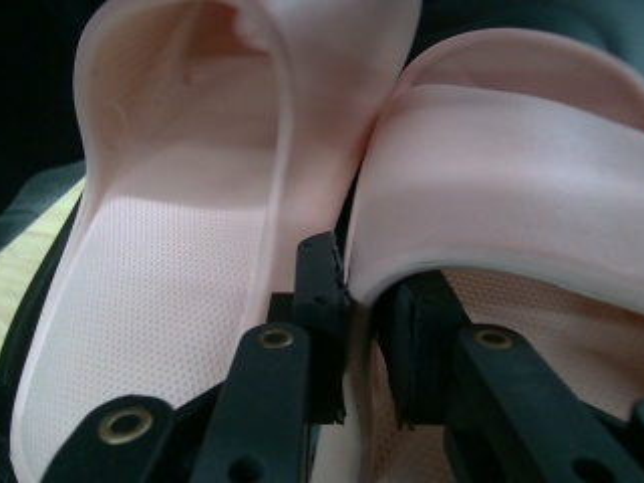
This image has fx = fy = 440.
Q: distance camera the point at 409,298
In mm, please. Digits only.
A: 77
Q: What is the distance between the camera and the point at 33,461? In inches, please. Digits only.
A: 4.7
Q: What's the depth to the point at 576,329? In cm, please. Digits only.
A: 12.4
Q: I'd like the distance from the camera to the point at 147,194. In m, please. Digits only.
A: 0.147
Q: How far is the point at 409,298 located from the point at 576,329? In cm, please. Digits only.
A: 7.5
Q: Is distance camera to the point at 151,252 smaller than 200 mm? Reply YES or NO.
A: YES
